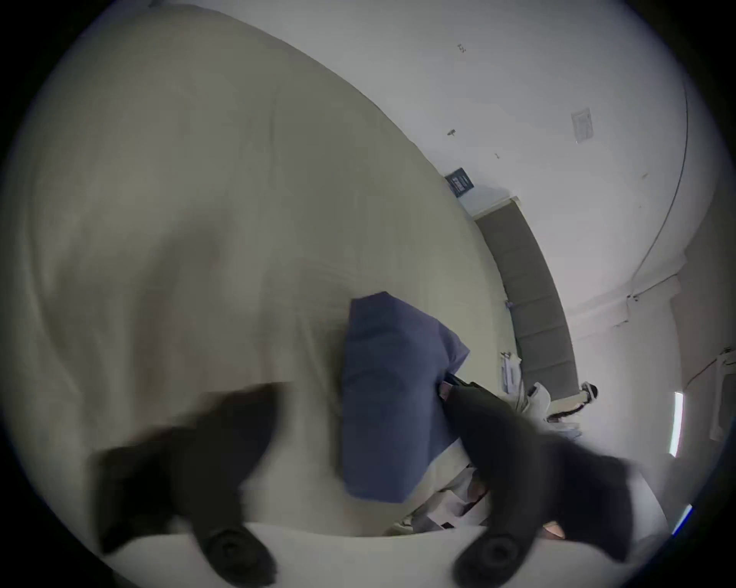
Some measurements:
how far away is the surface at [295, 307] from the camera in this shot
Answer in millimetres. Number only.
160

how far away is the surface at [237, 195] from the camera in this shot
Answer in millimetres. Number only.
144

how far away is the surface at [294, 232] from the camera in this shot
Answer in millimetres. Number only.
180

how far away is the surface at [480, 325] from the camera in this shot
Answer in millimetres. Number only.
535

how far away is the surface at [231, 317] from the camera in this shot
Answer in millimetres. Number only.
121

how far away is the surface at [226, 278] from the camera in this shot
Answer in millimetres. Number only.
124

